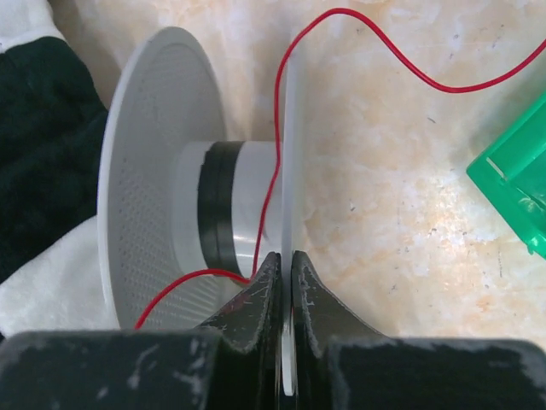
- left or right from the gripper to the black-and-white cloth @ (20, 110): left
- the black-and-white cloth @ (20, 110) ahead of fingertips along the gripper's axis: 5.6 inches
